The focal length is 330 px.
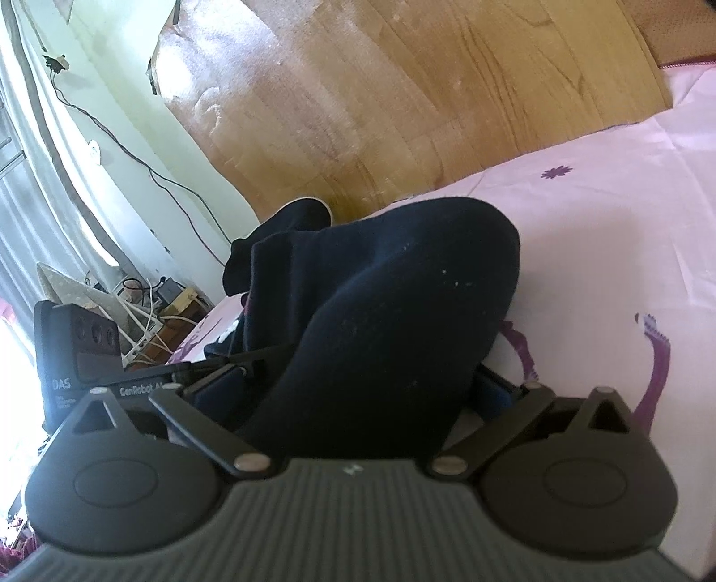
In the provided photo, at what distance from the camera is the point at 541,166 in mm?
315

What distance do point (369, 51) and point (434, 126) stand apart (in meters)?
0.13

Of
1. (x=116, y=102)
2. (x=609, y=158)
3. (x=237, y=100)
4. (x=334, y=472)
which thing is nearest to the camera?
(x=334, y=472)

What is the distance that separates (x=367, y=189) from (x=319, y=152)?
0.09m

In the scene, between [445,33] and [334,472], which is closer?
[334,472]

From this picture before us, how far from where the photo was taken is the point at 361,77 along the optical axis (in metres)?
0.37

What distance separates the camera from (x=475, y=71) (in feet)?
1.03

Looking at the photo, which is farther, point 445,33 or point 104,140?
point 104,140

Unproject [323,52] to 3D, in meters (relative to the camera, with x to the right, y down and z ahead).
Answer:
(-0.052, -0.335, 0.352)

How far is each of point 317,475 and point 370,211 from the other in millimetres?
495

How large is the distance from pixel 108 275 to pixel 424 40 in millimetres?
1119

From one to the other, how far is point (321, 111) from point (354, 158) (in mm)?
87

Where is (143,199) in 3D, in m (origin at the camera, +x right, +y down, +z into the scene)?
(-0.570, -0.272, 0.708)

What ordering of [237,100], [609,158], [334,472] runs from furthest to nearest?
[237,100], [609,158], [334,472]

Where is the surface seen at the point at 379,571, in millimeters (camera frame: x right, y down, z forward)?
(2, 37, 36)

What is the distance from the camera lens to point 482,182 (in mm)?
376

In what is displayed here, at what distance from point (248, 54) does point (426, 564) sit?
0.58m

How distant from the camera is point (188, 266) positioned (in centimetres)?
79.2

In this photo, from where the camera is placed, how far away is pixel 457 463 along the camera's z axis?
0.06 metres

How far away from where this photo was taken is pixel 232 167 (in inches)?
22.13

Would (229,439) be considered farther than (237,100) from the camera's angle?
No

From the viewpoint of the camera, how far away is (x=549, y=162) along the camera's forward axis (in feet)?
1.02

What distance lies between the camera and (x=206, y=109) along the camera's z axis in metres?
0.51
